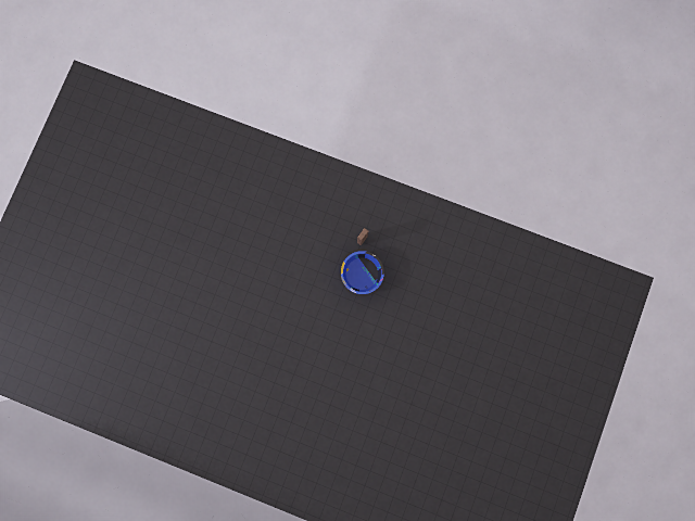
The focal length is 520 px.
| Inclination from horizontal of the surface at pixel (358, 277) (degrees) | 0 degrees |
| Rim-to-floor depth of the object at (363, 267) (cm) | 2.6 cm |
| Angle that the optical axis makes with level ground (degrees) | 84 degrees |
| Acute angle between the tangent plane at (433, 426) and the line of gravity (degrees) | 90 degrees |
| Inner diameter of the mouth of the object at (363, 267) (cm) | 6.3 cm |
